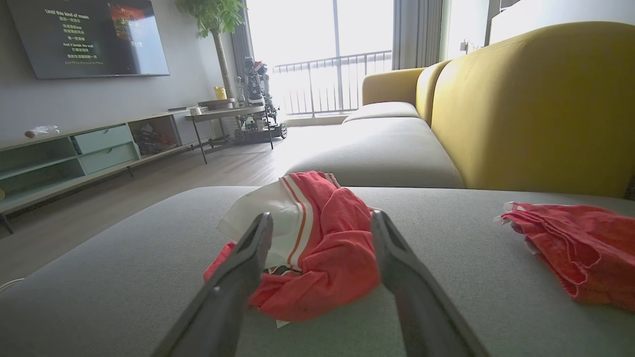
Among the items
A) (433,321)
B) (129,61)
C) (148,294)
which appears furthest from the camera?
(129,61)

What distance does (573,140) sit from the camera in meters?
0.502

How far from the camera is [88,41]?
2.000 m

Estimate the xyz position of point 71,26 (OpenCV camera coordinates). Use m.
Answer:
(-2.016, -1.424, 1.870)

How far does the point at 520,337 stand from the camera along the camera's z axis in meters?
0.211

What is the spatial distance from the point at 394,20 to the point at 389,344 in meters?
4.030

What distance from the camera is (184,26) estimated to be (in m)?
3.021

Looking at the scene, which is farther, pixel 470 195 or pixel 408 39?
pixel 408 39

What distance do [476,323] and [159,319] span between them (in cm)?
34.1

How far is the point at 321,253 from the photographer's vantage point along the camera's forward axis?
245 millimetres

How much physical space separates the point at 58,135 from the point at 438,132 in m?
2.457

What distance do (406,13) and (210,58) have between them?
2750mm

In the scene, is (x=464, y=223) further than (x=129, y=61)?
No

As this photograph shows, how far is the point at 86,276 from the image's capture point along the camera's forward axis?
0.367m

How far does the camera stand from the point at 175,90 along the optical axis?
9.738ft

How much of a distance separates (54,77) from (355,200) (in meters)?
2.762

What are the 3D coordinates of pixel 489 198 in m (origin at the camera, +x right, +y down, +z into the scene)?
(0.315, -0.001, 0.443)

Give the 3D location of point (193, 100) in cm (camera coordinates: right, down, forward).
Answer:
(-164.6, -131.0, 321.7)

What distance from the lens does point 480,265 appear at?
0.941 feet

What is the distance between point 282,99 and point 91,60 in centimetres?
265.4

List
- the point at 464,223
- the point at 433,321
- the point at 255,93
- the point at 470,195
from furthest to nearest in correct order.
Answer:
the point at 255,93
the point at 470,195
the point at 464,223
the point at 433,321

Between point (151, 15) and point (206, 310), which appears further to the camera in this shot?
point (151, 15)

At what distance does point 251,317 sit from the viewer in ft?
0.878
